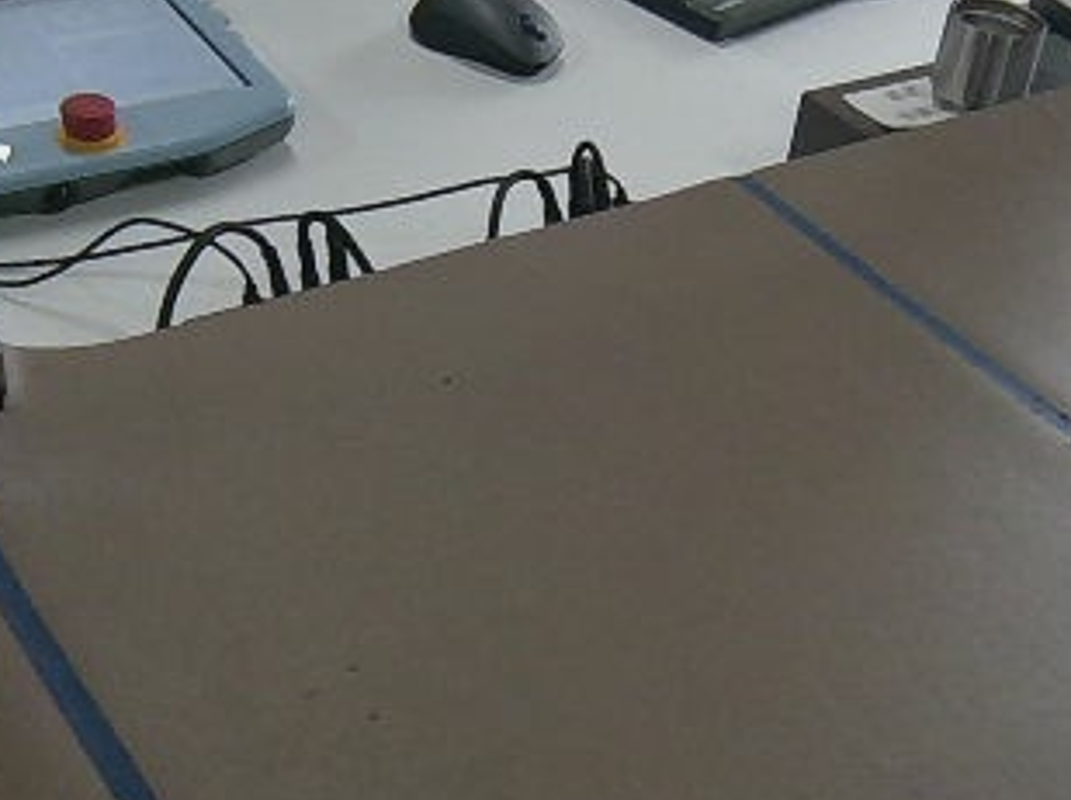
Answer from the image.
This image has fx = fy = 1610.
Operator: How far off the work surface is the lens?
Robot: 37.0 centimetres
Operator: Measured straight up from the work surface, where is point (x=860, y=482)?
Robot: 0.0 centimetres
